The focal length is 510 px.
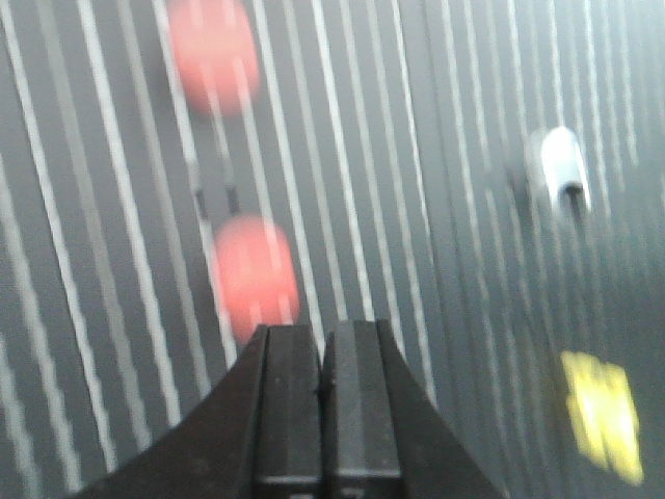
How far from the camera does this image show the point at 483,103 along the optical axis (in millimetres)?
325

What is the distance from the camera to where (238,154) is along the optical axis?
0.265 m

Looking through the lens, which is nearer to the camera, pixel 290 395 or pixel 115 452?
pixel 290 395

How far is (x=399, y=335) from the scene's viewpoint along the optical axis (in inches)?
12.25

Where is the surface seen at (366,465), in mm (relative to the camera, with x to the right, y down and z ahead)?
(6, 33, 72)

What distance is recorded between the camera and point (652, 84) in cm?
38.6

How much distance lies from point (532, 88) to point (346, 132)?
140 millimetres

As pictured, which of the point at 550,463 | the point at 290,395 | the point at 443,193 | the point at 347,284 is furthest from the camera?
the point at 550,463

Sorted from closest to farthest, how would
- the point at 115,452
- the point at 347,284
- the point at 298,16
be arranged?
the point at 115,452 → the point at 298,16 → the point at 347,284

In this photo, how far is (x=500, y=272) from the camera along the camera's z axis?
0.338 meters

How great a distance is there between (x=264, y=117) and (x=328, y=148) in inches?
1.56

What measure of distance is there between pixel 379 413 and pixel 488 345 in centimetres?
27.9

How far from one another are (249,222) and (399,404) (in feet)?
0.639

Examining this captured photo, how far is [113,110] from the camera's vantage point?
0.241 m

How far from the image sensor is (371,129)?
0.295 meters

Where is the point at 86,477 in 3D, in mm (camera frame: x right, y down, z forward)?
(-110, 117, 244)

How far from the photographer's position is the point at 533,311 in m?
0.353

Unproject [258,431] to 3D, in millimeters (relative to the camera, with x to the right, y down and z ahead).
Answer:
(-10, 32, 81)

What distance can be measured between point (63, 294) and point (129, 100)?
0.311 feet

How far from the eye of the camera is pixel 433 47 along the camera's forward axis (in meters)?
0.308

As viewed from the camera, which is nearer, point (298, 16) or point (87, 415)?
point (87, 415)

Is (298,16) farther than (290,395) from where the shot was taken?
Yes

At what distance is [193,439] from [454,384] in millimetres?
288
